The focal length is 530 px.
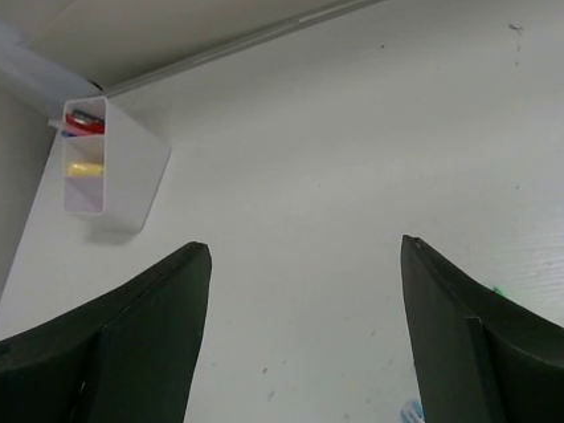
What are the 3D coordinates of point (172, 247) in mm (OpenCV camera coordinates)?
(-147, 48, 726)

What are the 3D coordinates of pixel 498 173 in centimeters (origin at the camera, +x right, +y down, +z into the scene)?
(22.2, -3.9, 51.8)

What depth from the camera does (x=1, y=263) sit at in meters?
0.97

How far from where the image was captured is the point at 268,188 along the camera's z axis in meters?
0.68

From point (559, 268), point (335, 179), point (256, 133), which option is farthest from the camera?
point (256, 133)

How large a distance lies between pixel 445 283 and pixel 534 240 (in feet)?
1.39

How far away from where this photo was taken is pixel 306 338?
1.848ft

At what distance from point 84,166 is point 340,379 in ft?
1.57

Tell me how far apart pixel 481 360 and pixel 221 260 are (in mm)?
607

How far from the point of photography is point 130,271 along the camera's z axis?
0.75 m

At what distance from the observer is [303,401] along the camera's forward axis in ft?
1.76

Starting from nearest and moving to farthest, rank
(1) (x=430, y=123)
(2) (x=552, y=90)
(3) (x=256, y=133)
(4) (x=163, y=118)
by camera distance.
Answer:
(2) (x=552, y=90) → (1) (x=430, y=123) → (3) (x=256, y=133) → (4) (x=163, y=118)

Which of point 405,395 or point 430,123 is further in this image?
point 430,123

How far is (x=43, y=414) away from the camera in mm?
66

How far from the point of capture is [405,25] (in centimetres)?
66.4

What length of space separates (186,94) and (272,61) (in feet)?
0.54

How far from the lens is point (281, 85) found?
0.74 metres

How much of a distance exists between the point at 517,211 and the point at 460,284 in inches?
17.14

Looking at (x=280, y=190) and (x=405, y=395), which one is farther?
(x=280, y=190)

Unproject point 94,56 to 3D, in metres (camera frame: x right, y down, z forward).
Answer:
(-0.348, -0.289, 0.985)

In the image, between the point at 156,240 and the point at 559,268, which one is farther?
the point at 156,240

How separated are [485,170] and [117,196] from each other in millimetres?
475

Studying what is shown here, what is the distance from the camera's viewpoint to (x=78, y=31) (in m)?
0.92
